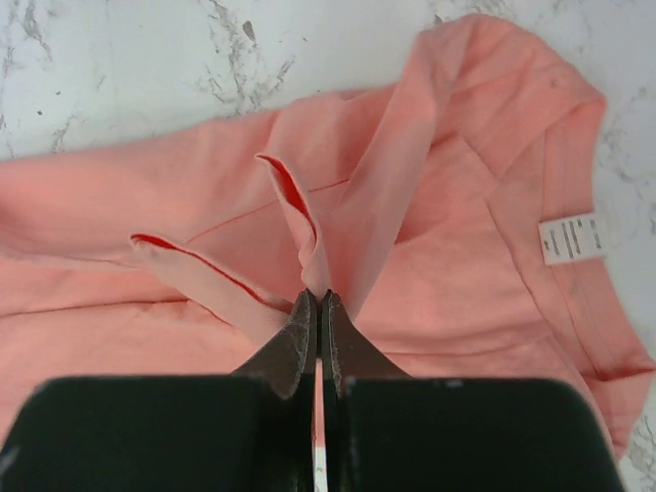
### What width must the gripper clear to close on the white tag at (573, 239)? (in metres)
around 0.036m

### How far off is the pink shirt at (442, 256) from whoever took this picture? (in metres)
around 0.250m

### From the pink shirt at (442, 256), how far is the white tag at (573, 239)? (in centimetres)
around 7.6cm

